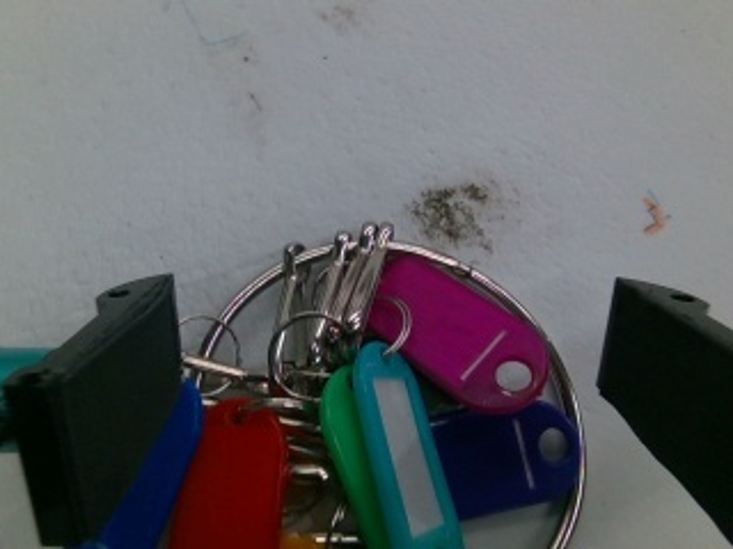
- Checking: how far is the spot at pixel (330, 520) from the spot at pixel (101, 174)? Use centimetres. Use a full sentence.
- The spot at pixel (330, 520) and the spot at pixel (101, 174) sit about 10.5 cm from each other.
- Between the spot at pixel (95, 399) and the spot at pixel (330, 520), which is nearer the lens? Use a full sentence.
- The nearer to the camera, of the spot at pixel (330, 520) and the spot at pixel (95, 399), is the spot at pixel (95, 399).
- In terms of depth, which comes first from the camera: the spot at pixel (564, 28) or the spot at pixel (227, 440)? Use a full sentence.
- Comparing the spot at pixel (564, 28) with the spot at pixel (227, 440), the nearer to the camera is the spot at pixel (227, 440).
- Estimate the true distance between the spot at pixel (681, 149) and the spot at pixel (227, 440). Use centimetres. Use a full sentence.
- The real-world distance between the spot at pixel (681, 149) and the spot at pixel (227, 440) is approximately 15.0 cm.
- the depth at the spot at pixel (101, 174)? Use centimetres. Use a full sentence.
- Along the camera's viewing axis, the spot at pixel (101, 174) is 13.1 cm out.
